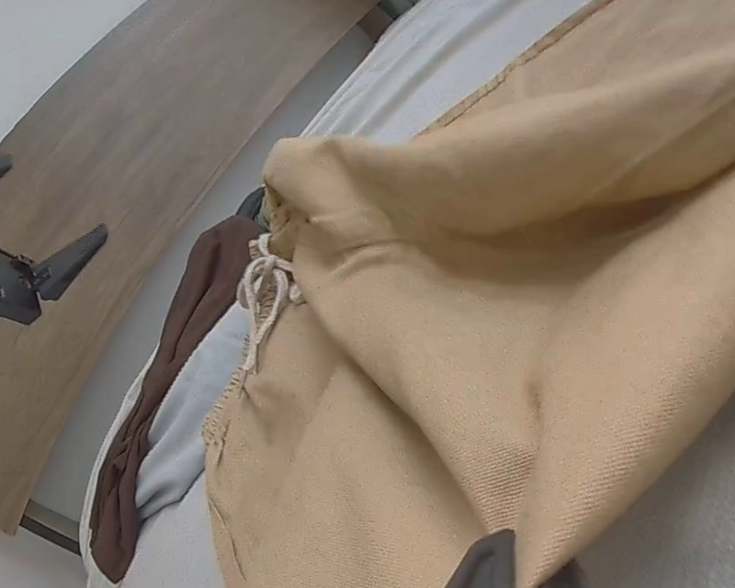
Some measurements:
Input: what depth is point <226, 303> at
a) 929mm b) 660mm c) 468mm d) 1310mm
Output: c) 468mm
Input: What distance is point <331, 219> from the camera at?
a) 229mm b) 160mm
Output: a) 229mm
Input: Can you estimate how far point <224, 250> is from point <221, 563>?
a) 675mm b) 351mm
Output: b) 351mm
